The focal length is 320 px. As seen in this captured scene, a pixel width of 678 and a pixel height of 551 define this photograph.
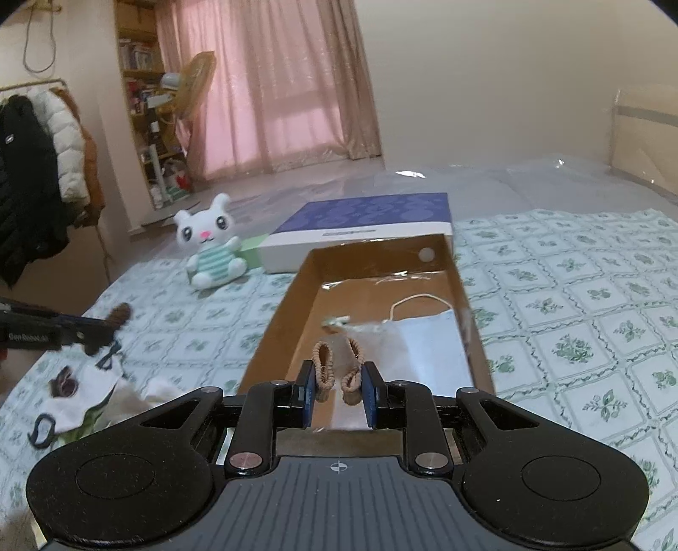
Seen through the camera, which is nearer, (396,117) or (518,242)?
(518,242)

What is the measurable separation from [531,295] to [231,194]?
5.331 ft

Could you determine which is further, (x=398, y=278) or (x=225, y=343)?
(x=398, y=278)

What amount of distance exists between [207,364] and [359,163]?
5.182 ft

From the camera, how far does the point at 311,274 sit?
19.23 inches

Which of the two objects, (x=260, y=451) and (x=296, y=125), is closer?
(x=260, y=451)

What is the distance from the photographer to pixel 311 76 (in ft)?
5.624

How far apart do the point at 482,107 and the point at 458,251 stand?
99.9cm

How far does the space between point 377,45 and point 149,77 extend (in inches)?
68.66

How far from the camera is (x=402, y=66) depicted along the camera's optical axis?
1.051 metres

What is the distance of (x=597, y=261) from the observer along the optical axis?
16.15 inches

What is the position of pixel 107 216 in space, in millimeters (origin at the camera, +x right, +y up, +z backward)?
(-1308, 432, -1413)

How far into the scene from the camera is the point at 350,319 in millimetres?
431

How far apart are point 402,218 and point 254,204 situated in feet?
2.604

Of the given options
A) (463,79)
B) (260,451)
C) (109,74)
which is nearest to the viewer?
(260,451)

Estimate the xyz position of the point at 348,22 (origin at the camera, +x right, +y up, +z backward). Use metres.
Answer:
(0.065, 1.688, -1.445)

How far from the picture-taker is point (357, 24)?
1.016m

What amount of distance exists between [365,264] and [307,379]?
0.402 meters

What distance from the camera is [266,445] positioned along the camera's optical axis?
6.7 centimetres

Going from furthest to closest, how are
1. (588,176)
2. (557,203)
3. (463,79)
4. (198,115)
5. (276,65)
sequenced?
(198,115) > (276,65) > (463,79) > (588,176) > (557,203)

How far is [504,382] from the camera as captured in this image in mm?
281

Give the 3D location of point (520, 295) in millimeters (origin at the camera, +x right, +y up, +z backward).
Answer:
(253, -3, -392)

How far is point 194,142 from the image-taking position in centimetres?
195.8
